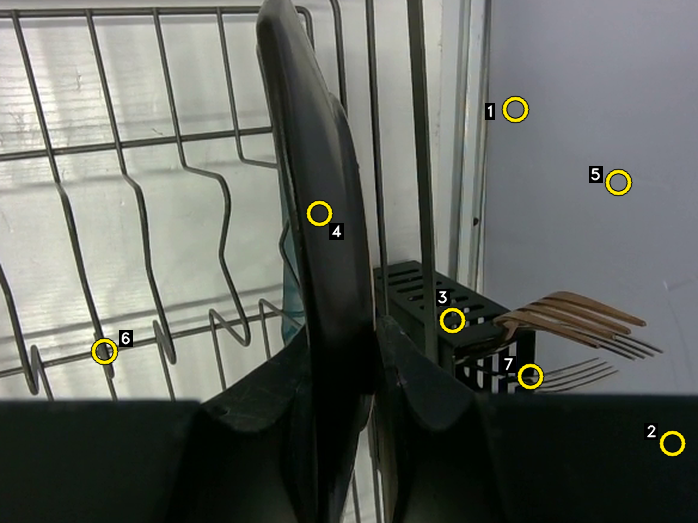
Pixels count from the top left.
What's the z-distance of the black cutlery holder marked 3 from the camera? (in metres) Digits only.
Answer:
0.233
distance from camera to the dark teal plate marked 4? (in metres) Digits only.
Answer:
0.100
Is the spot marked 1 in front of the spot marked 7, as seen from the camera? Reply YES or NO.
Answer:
NO.
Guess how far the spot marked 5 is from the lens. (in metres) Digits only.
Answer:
0.272
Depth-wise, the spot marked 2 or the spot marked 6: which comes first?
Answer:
spot marked 2
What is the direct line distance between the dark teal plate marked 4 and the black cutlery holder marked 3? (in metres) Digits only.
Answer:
0.149
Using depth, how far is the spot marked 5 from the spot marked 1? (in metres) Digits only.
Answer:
0.099
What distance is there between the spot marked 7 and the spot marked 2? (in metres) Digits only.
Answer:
0.206
